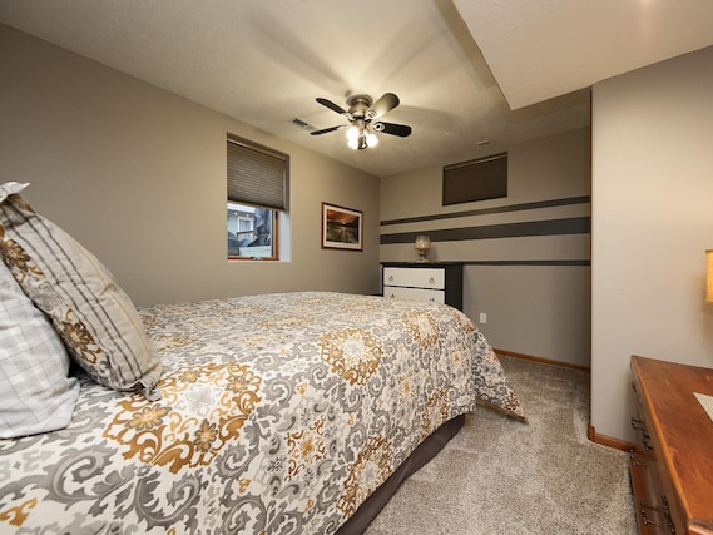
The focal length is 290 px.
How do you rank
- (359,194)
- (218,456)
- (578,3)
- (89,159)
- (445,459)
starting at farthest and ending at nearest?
(359,194)
(89,159)
(445,459)
(578,3)
(218,456)

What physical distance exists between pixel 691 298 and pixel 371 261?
3338 mm

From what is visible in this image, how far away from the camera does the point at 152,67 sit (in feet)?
7.05

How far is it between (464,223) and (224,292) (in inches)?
114

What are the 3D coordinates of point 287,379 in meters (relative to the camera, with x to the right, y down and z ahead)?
(-0.21, 0.35, 0.92)

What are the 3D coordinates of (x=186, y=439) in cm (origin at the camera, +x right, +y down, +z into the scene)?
(-39, 40, 69)

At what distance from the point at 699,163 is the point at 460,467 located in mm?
2006

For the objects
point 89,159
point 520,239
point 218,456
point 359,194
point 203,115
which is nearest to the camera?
point 218,456

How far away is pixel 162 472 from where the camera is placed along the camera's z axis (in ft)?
2.11

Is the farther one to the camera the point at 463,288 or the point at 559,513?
the point at 463,288

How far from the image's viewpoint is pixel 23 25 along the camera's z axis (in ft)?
5.98

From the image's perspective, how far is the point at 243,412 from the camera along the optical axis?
796mm

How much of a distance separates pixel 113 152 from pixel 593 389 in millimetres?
3624

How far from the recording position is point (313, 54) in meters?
1.95

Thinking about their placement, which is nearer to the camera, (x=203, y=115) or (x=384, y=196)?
(x=203, y=115)

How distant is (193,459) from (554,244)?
11.5ft

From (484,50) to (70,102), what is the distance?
265 centimetres

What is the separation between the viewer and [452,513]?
49.6 inches

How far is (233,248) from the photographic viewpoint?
3.04 meters

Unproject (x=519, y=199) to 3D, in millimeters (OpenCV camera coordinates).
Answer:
(1876, -773, 3246)

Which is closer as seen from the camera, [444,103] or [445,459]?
[445,459]

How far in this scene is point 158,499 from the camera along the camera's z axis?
2.09 ft

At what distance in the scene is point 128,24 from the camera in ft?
5.81
